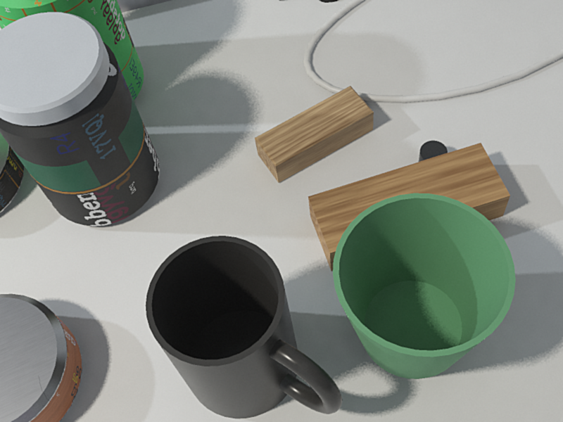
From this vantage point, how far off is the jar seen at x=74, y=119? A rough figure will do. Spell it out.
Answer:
three hundred ninety-three millimetres
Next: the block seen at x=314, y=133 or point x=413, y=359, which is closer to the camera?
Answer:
point x=413, y=359
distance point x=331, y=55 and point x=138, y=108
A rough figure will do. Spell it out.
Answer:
one hundred forty-six millimetres
